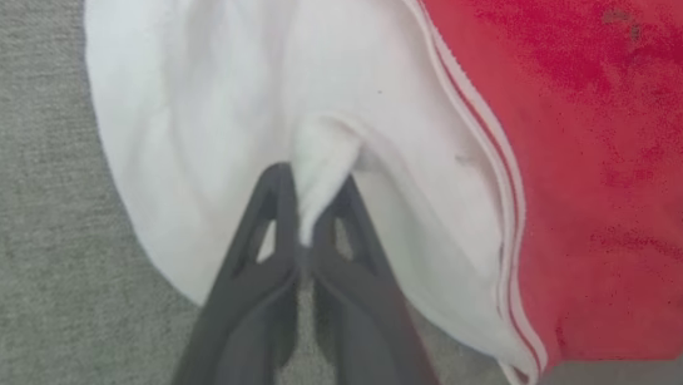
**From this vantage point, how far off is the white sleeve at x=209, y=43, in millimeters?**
140 mm.

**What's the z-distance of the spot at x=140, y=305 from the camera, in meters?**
0.148 m.

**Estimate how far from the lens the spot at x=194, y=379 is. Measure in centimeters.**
6.5 cm.

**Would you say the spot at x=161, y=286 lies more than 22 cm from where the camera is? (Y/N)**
N.

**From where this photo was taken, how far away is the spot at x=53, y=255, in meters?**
0.141 m.

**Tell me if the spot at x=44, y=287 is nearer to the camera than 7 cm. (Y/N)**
N.

